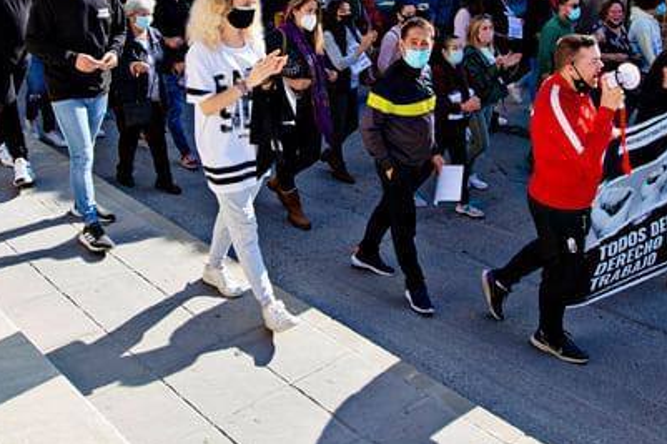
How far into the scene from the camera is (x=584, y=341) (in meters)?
5.38

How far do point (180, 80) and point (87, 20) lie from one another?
1970 mm

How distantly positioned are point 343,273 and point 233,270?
0.84 metres

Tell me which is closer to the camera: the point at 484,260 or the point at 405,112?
the point at 405,112

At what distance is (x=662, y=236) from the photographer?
5.80 meters

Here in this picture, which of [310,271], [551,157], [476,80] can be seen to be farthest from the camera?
[476,80]

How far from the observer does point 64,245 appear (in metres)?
5.39

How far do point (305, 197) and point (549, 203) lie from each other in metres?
2.80

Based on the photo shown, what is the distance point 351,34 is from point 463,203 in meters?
2.12

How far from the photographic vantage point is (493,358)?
5.08 m

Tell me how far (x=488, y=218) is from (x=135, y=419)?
160 inches

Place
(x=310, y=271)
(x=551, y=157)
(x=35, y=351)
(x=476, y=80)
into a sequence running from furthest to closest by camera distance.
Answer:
(x=476, y=80), (x=310, y=271), (x=551, y=157), (x=35, y=351)

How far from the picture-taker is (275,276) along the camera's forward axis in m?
5.77

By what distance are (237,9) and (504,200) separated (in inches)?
163

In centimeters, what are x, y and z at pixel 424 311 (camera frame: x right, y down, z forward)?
(54, 53, 542)

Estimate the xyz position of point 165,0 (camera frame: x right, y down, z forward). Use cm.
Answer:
(-141, -186, 693)

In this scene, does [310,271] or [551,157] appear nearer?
[551,157]

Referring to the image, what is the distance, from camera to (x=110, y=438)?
136 inches

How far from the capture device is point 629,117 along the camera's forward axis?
744 cm

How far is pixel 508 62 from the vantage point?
737cm

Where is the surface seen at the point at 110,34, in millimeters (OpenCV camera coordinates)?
(-1434, -1208, 5296)

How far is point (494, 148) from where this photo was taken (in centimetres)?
906
